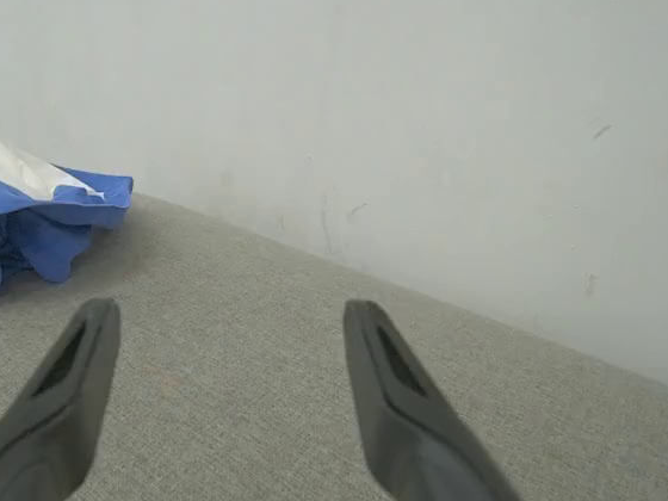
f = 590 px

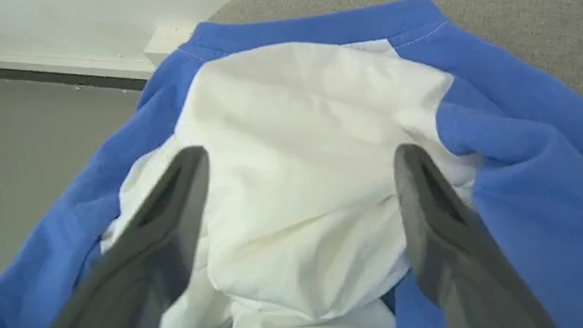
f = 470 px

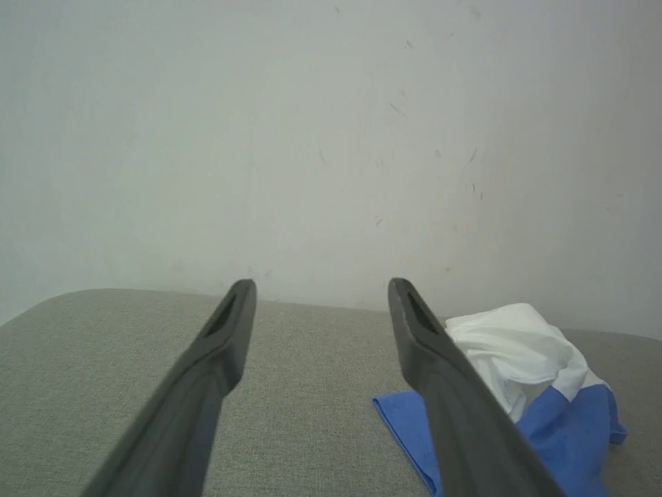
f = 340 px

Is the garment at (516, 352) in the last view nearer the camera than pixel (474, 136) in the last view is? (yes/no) Yes.
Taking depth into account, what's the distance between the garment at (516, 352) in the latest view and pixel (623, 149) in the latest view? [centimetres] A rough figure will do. 56
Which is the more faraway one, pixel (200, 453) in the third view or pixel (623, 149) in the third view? pixel (623, 149) in the third view
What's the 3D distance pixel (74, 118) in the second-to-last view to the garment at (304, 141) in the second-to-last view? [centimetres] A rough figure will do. 80
